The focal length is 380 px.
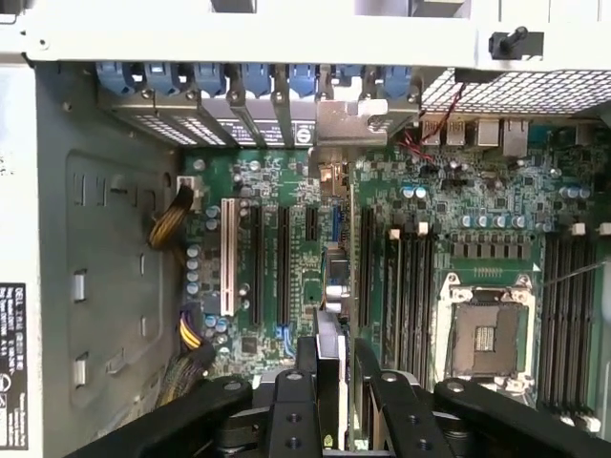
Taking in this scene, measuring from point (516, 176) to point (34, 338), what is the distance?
1.018ft

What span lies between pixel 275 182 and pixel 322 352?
6.88 inches

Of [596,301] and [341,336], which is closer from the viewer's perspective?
[341,336]

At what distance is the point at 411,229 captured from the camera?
10.45 inches

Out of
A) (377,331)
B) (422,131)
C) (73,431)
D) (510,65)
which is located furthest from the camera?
(377,331)

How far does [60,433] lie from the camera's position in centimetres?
15.3

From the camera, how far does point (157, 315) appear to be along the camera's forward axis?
250 mm

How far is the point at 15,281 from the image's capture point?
0.139 m

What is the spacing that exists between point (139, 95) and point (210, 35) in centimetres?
6.0

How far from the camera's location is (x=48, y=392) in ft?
0.478

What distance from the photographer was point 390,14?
11.49 inches

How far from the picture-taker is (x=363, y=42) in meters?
0.130

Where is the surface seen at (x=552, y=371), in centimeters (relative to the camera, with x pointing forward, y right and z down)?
(28.9, 19.2, 10.8)

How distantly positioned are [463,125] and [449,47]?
14.6 centimetres

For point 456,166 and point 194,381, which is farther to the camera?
point 456,166

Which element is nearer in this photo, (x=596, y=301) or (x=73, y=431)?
(x=73, y=431)

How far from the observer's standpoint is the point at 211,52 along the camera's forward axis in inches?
5.10

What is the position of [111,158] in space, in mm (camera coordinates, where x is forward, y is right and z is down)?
(189, -98, -38)

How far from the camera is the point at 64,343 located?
155 millimetres

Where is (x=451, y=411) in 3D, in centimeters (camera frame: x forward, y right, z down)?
(9.6, 3.8, 4.6)

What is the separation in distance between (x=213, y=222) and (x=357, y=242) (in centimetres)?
10.8

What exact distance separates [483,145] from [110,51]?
227 mm

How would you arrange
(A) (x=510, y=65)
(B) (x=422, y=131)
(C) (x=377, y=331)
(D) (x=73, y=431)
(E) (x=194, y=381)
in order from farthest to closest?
1. (C) (x=377, y=331)
2. (B) (x=422, y=131)
3. (E) (x=194, y=381)
4. (D) (x=73, y=431)
5. (A) (x=510, y=65)
